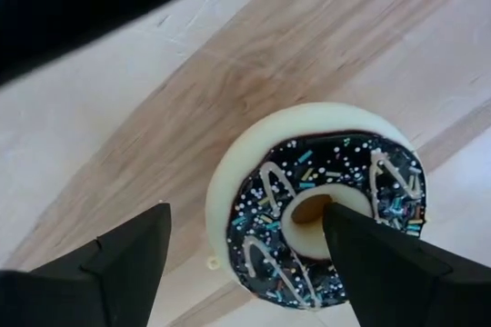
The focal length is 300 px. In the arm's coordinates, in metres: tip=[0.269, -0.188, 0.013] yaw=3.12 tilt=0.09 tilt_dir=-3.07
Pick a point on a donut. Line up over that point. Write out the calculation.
Donut: pixel (321, 218)
Going straight down, the gripper lands at: (250, 217)
Offset right in the picture ≈ 0.025 m
Offset up in the picture ≈ 0.000 m
Picture right, in the arm's axes = (cos(yaw), sin(yaw)) = (cos(3.12), sin(3.12)) = (-1.000, 0.022)
Picture up, in the arm's axes = (-sin(yaw), cos(yaw)) = (-0.022, -1.000)
Move = offset right × picture right + offset up × picture up = 0.025 × (-1.000, 0.022) + 0.000 × (-0.022, -1.000) = (-0.025, 0.001) m
New position = tip + move = (0.269, -0.188) + (-0.025, 0.001) = (0.244, -0.187) m
Length of the move = √((-0.025)² + 0.001²) = 0.025 m
Lined up before moving (within 0.02 m)? 0.025 ≥ 0.02, so no
